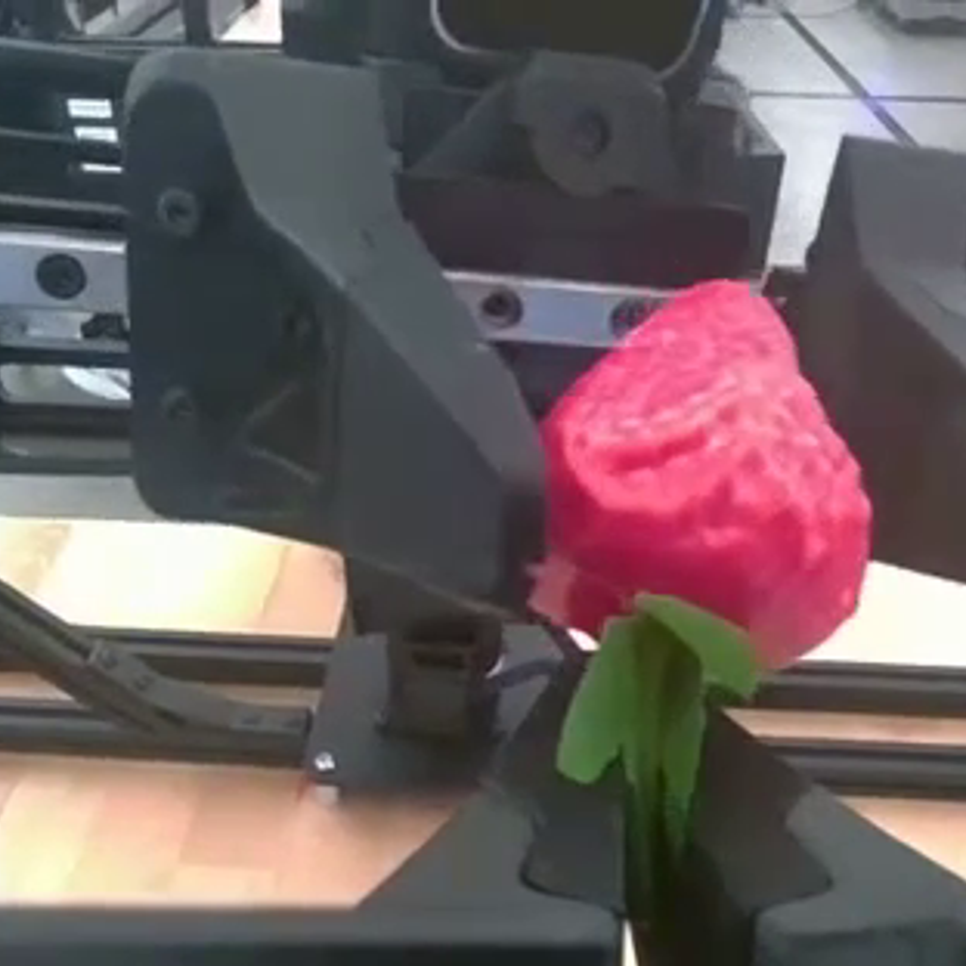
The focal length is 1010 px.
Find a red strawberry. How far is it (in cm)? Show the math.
Pixel: (710, 512)
Edge pixels: (550, 464), (859, 480)
Size in pixels = √((859 − 550)² + (480 − 464)²) = 309 px
Real size ≈ 2.8 cm
Distance = focal length × real size ÷ size in pixels = 1010 × 2.8 ÷ 309 = 9.2 cm
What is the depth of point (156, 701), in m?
0.490
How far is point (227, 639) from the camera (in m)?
0.548
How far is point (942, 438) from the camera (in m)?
0.123
